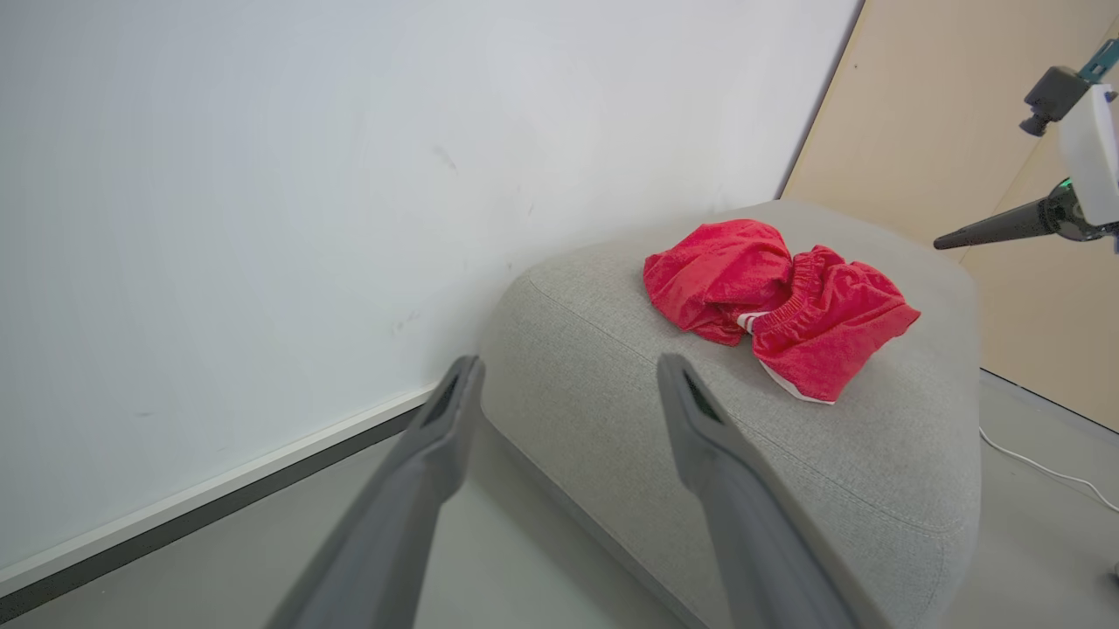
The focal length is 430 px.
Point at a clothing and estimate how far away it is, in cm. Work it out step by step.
Pixel: (768, 297)
Endpoints: (682, 242), (872, 354)
Size in the image = √((872 - 682)² + (354 - 242)²) = 221 px
Actual size ≈ 20.8 cm
Depth = focal length × actual size / size in the image = 430 × 20.8 / 221 = 40.5 cm
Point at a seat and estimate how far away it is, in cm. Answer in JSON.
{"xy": [787, 455], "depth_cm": 36.1}
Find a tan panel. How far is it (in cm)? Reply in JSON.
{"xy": [962, 132], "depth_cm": 103.3}
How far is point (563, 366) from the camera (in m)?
0.488
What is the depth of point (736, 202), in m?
1.236
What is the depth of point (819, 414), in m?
0.377
